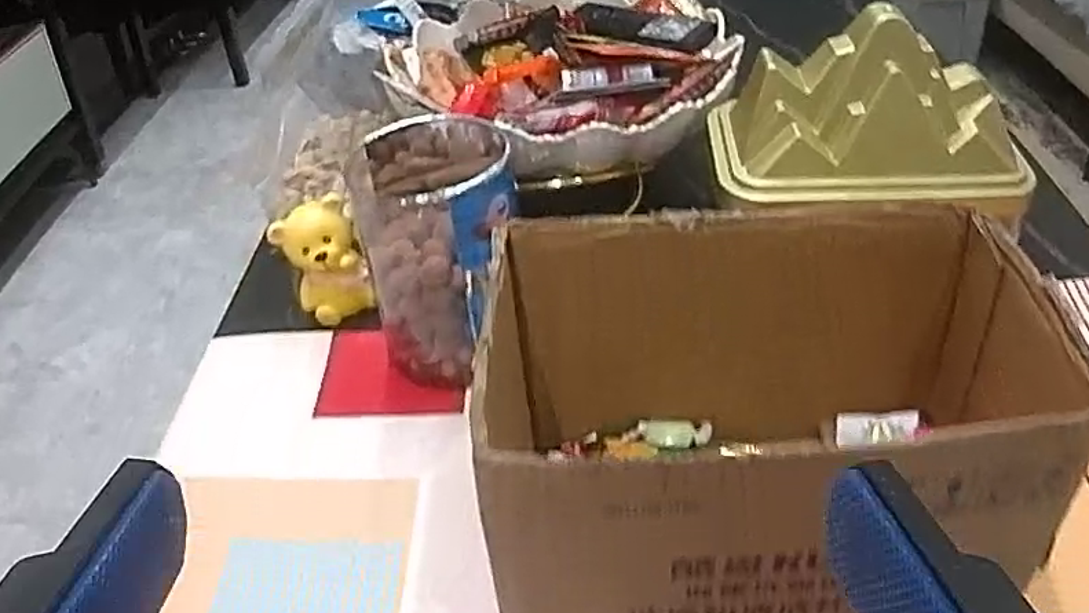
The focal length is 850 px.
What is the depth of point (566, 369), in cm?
42.9
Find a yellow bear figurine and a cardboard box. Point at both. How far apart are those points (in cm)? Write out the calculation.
Yellow bear figurine: pixel (311, 233), depth ≈ 56.5 cm
Cardboard box: pixel (756, 327), depth ≈ 40.7 cm
Difference across the image ≈ 26.0 cm
Depth difference = 56.5 − 40.7 = 15.8 cm
Total distance = √(difference across the image² + depth difference²) = √(26.0² + 15.8²) = 30.4 cm
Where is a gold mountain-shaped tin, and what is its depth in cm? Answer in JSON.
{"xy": [862, 121], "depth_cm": 46.5}
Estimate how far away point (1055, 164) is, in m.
1.355
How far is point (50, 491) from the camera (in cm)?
101.5
